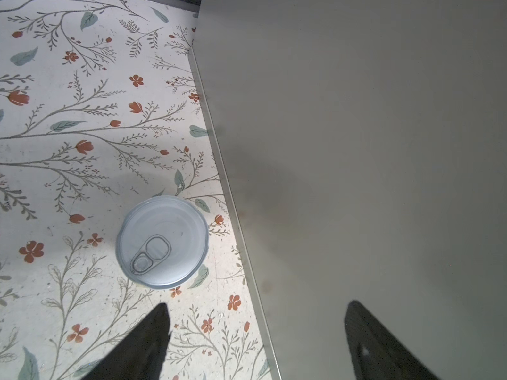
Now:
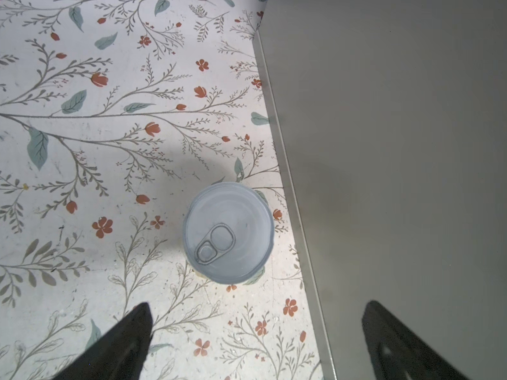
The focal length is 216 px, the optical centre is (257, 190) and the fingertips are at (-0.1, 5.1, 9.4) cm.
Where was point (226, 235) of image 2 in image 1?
[162, 245]
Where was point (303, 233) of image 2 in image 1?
[241, 234]
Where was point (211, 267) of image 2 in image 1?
[148, 276]
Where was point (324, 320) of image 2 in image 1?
[264, 309]
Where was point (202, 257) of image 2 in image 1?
[137, 268]
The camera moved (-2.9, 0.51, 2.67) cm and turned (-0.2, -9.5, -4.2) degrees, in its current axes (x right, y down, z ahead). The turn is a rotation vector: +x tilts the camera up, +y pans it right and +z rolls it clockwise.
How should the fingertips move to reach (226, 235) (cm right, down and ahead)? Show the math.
In image 1: (162, 245)
Lens distortion: small
With the camera's turn undone = (162, 245) rotated by (0.2, 9.5, 4.2) degrees = (199, 236)
Parallax in x = 199 - 226 = -27 px
Pixels from centre = 199 - 257 = -58 px
Depth = (focal length × move right - pixels from centre × move ahead) / parallax = (216 × (-2.9) - (-58) × 2.67) / (-27) = (-626.4 - (-154.86)) / (-27) = -471.54 / (-27) = 17.5 cm
Right of the camera ≈ -2.5 cm
Down from the camera ≈ 3.3 cm
From the fingertips = (right, down, depth) - fingertips = (-2.5, 3.3, 17.5) - (-0.1, 5.1, 9.4) = (-2.4, -1.8, 8.1) cm
Would closing now pinch that exact spot? no
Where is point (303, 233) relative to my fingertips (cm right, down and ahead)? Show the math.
In image 1: (241, 234)
Lens distortion: small
With the camera's turn undone = (241, 234) rotated by (0.2, 9.5, 4.2) degrees = (274, 233)
Parallax in x = 274 - 303 = -29 px
Pixels from centre = 274 - 257 = 17 px
Depth = (focal length × move right - pixels from centre × move ahead) / parallax = (216 × (-2.9) - 17 × 2.67) / (-29) = (-626.4 - 45.39) / (-29) = -671.79 / (-29) = 23.2 cm
Right of the camera ≈ 4.8 cm
Down from the camera ≈ 4.2 cm
From the fingertips = (right, down, depth) - fingertips = (4.8, 4.2, 23.2) - (-0.1, 5.1, 9.4) = (4.9, -0.9, 13.8) cm
Would closing now pinch that exact spot? no
